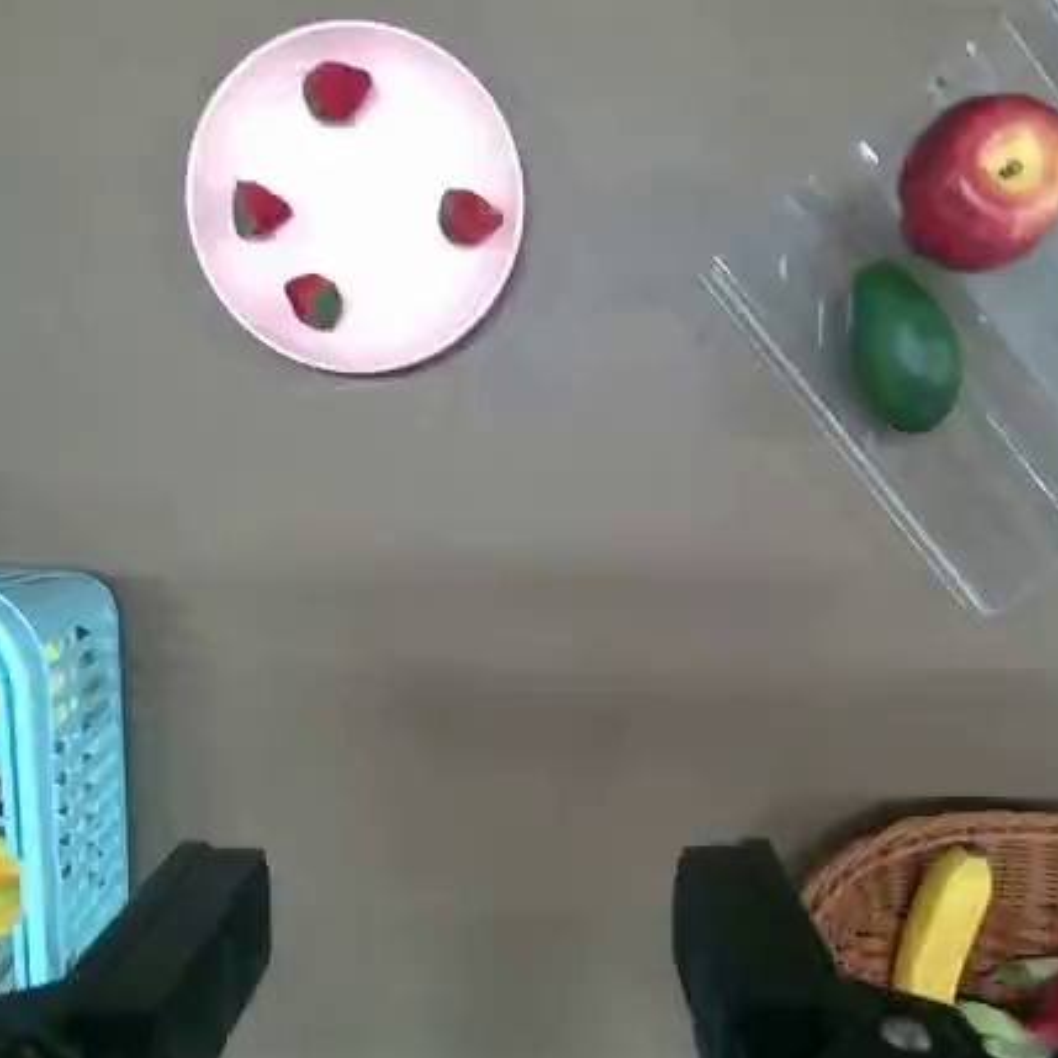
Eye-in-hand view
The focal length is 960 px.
Would lifting the apple straight up in the picture leave it on the right side of the image? yes
To slide the apple to the nearest side edge of the photo, which way should it move, right or left? right
Is the pixel column number of the green fruit at pixel (x=903, y=339) lower than that of the image's centre column? no
